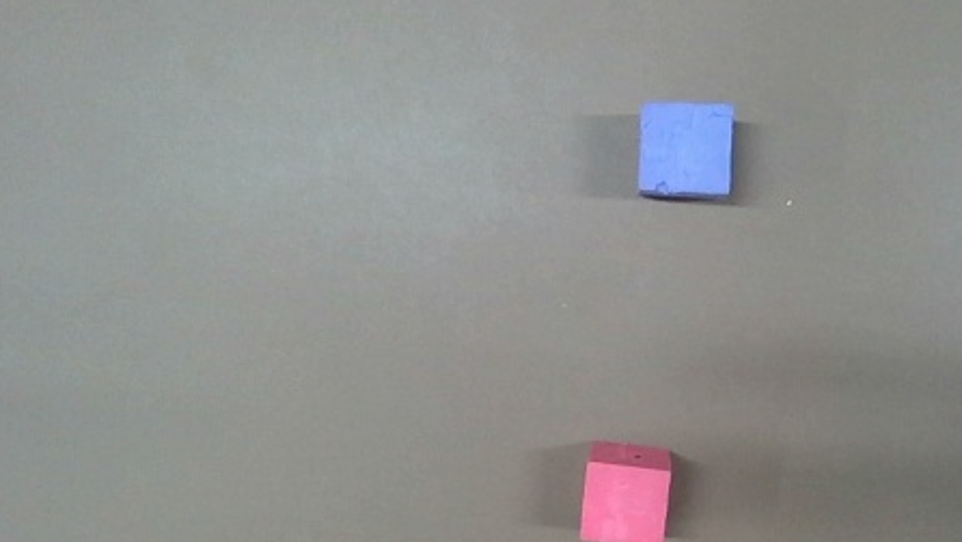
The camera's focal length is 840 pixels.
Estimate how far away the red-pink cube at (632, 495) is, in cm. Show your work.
Actual size ≈ 6.3 cm
Opposite edges: (582, 490), (670, 500)
Size in pixels = √((670 - 582)² + (500 - 490)²) = 89 px
Depth = focal length · actual size / size in pixels = 840 · 6.3 / 89 = 59.5 cm
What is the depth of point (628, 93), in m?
0.610
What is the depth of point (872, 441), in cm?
63.9
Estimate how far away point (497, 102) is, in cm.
61.5
